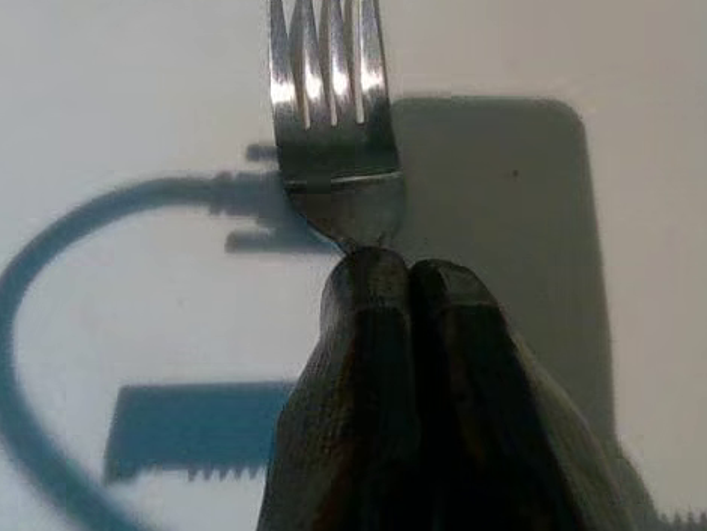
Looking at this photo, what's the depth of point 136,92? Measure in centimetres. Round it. about 13 cm
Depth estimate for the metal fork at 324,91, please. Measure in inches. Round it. about 5 in
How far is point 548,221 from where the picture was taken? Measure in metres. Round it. about 0.13 m
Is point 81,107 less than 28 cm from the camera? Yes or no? yes
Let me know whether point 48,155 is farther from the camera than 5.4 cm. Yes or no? yes
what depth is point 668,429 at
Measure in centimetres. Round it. about 12 cm
